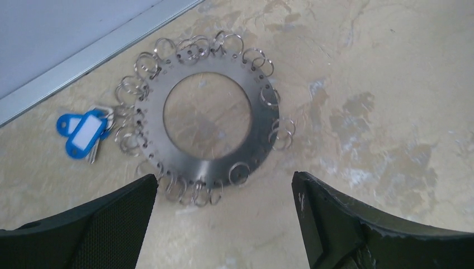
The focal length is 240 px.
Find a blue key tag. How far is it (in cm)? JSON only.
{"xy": [89, 129], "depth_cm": 21.4}
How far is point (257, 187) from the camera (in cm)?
23.4
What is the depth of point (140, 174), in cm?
22.4
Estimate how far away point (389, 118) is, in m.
0.255
